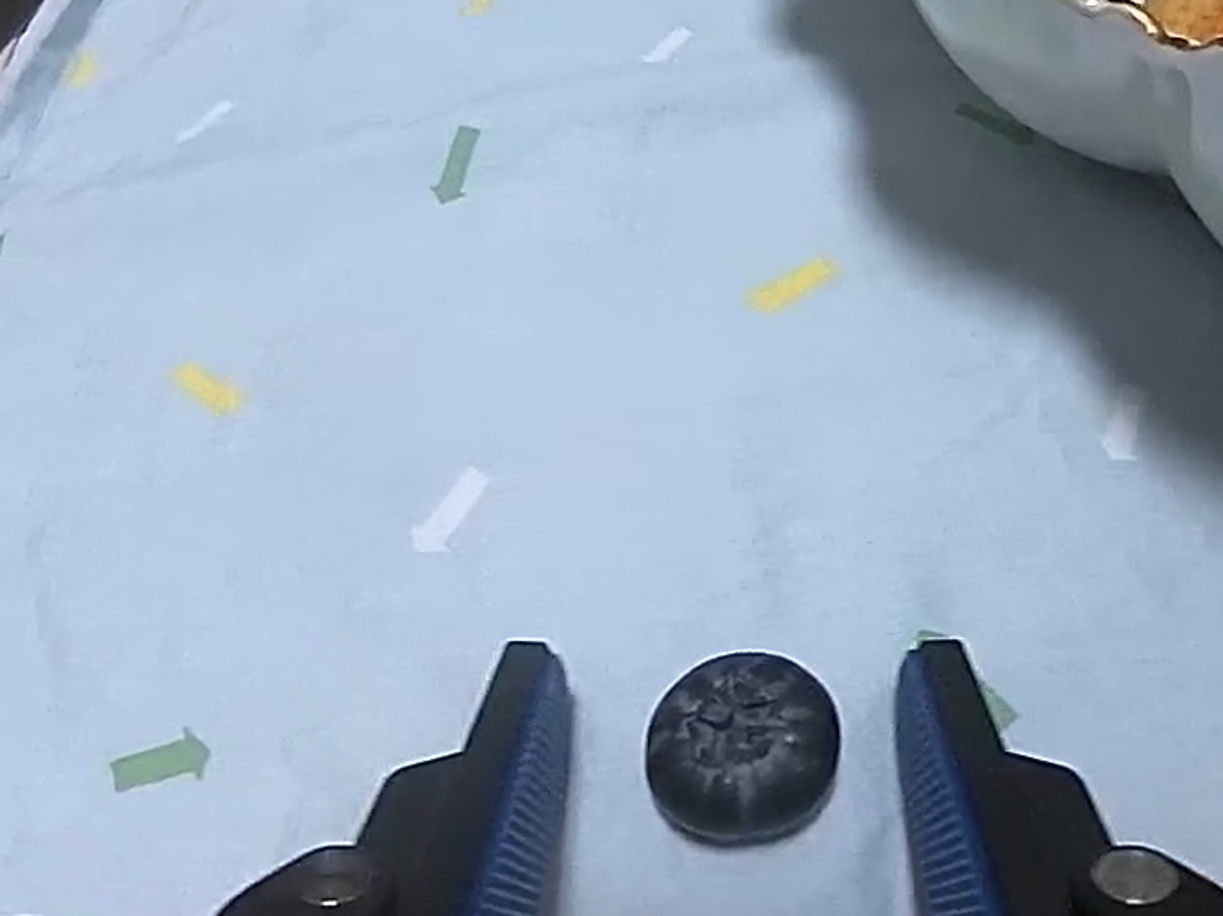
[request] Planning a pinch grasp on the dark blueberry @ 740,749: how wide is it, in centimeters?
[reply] 2.1 cm
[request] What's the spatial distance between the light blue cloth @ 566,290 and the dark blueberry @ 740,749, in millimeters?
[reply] 80 mm
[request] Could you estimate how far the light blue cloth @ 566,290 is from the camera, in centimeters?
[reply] 16.5 cm
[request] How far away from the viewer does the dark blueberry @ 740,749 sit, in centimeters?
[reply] 11.1 cm
